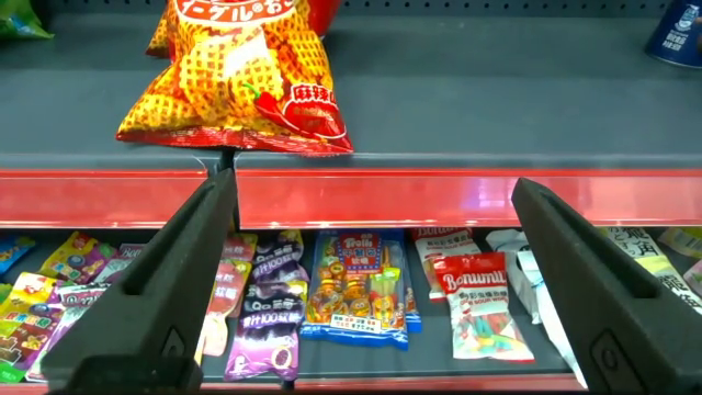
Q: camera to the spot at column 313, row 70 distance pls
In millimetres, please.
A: 230mm from the camera.
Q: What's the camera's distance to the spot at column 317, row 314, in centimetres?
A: Estimated at 54.7cm.
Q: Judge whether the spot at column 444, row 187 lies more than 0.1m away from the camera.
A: Yes
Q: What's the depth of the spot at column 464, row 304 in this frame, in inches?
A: Its depth is about 22.7in.
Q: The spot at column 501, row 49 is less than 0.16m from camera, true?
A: No
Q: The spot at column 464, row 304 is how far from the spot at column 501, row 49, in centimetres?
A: Straight line: 37.6cm.
